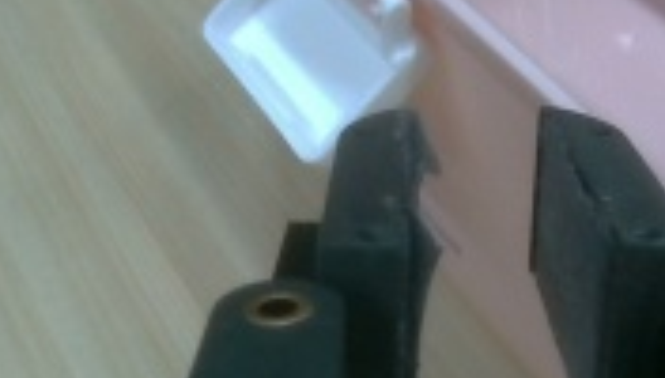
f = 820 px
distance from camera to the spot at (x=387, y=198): 8cm
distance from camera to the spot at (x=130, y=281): 26cm
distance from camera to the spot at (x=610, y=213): 8cm
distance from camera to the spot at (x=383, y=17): 14cm
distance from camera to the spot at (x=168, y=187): 28cm
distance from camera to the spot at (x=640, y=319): 7cm
